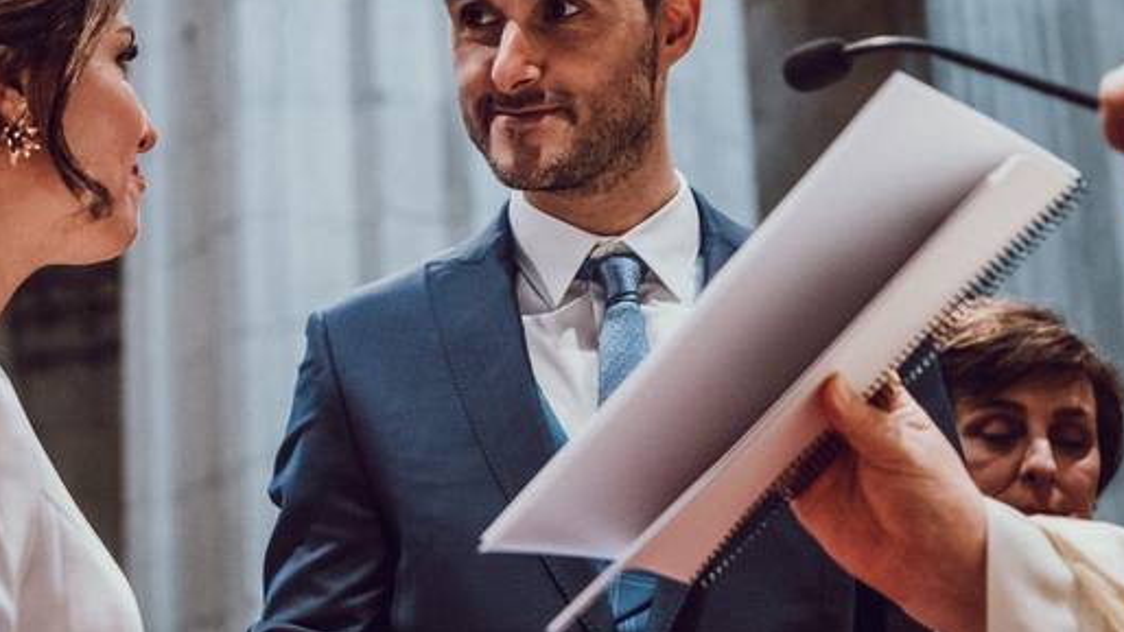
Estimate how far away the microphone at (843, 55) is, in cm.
184.4
